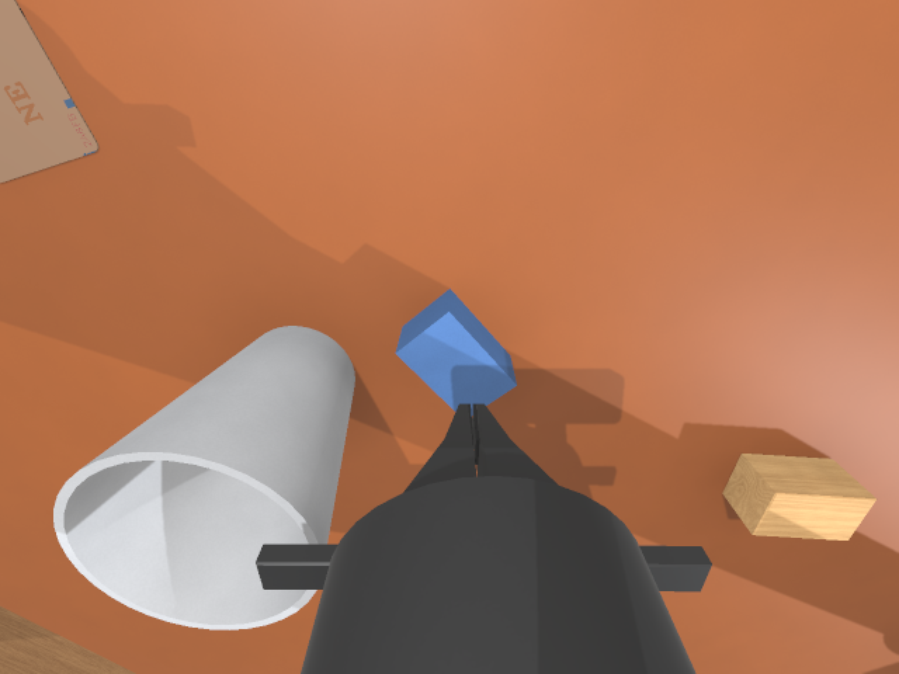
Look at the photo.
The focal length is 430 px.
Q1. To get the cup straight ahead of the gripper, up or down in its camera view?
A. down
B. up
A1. A.

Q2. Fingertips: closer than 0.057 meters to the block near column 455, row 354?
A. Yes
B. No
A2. A.

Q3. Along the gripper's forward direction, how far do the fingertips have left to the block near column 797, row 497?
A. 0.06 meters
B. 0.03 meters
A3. B.

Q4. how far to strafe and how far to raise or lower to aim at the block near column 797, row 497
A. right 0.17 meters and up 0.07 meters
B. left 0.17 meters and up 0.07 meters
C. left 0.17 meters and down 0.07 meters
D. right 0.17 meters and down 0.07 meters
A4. D.

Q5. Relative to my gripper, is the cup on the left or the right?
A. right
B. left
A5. B.

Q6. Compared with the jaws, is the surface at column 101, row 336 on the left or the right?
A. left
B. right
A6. A.

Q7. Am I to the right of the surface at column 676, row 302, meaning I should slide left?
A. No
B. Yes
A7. A.

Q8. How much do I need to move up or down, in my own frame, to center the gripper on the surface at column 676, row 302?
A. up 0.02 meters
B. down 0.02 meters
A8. A.

